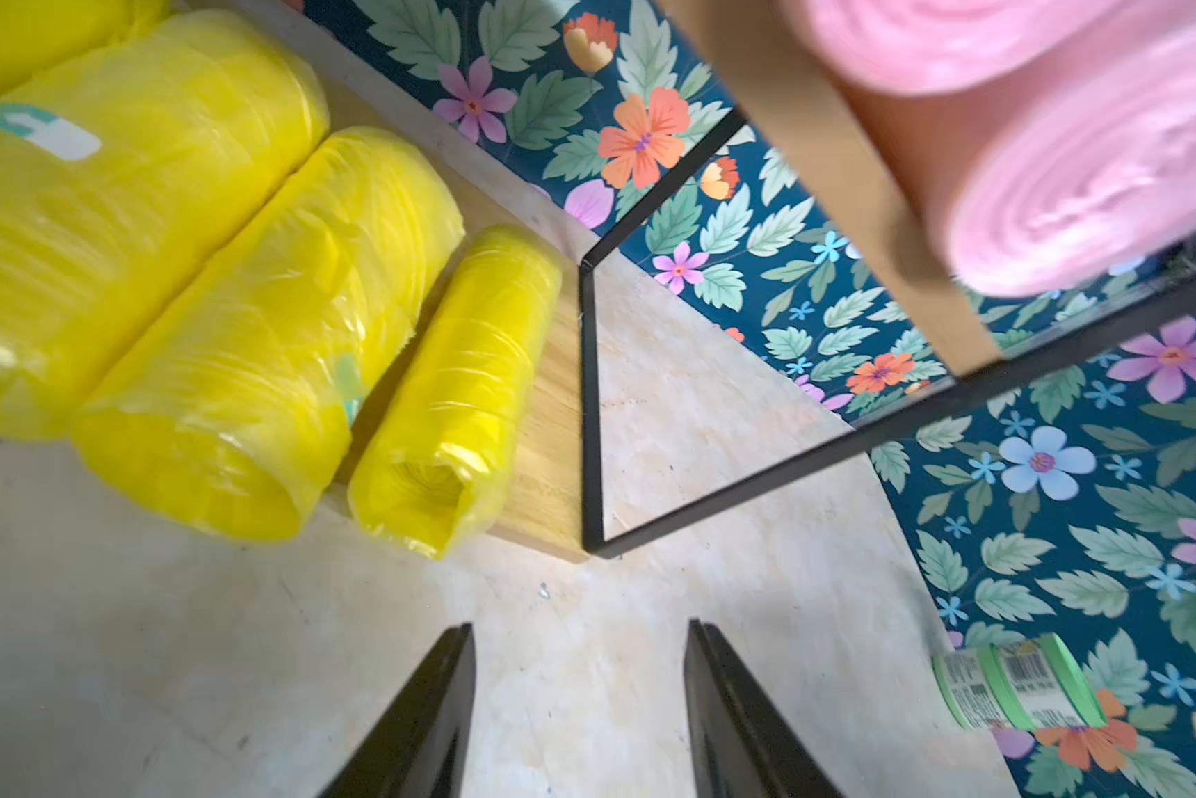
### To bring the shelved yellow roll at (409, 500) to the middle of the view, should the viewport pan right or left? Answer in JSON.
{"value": "left"}

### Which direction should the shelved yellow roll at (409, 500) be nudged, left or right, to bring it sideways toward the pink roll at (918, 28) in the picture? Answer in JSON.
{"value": "right"}

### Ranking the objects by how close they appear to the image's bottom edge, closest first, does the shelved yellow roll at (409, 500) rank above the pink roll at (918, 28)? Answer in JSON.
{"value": "yes"}

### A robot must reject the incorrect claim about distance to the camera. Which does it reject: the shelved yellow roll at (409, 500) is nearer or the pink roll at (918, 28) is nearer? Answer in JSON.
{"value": "the shelved yellow roll is nearer"}

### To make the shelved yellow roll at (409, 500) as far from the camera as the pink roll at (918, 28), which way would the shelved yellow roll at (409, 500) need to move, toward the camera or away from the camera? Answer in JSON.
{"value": "toward the camera"}

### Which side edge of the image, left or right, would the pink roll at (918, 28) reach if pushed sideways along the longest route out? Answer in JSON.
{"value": "left"}

